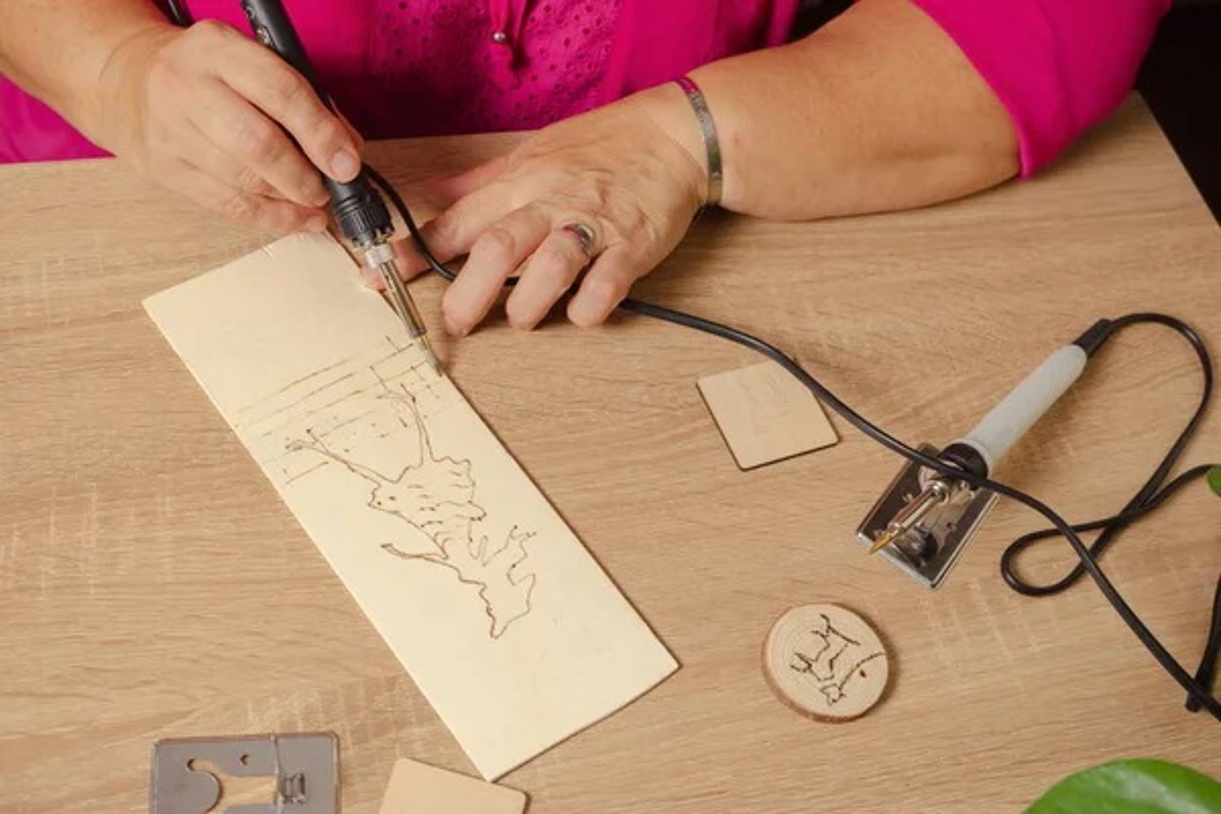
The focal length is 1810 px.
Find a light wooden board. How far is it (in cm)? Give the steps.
Pixel: (412, 501)
Endpoints: (220, 269), (591, 721)
Span in the image = √((591 − 220)² + (721 − 269)²) = 585 px
Actual span ≈ 28.7 cm
Depth = focal length × actual span / span in the image = 1810 × 28.7 / 585 = 88.8 cm
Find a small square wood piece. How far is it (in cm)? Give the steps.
Pixel: (766, 414)
Endpoints: (699, 383), (835, 442)
Span in the image = √((835 − 699)² + (442 − 383)²) = 148 px
Actual span ≈ 7.7 cm
Depth = focal length × actual span / span in the image = 1810 × 7.7 / 148 = 94.2 cm
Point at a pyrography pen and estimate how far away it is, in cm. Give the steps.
Pixel: (994, 436)
Endpoints: (871, 552), (1106, 326)
Span in the image = √((1106 − 871)² + (552 − 326)²) = 326 px
Actual span ≈ 16.7 cm
Depth = focal length × actual span / span in the image = 1810 × 16.7 / 326 = 92.7 cm
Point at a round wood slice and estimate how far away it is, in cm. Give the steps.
Pixel: (825, 662)
Endpoints: (772, 631), (880, 694)
Span in the image = √((880 − 772)² + (694 − 631)²) = 125 px
Actual span ≈ 5.9 cm
Depth = focal length × actual span / span in the image = 1810 × 5.9 / 125 = 85.4 cm
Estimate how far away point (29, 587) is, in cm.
84.8
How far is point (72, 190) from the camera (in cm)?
98.3
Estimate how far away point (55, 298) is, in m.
0.94
